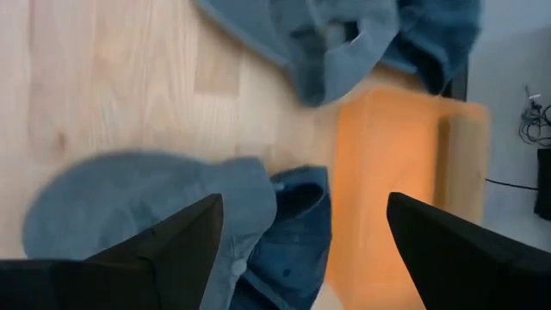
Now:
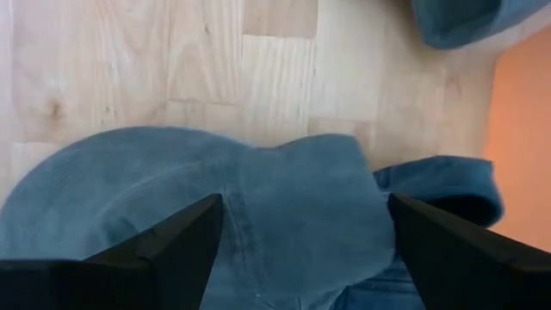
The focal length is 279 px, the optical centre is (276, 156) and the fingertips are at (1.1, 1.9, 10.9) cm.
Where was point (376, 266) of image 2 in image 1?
[269, 224]
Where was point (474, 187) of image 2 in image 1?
[315, 177]
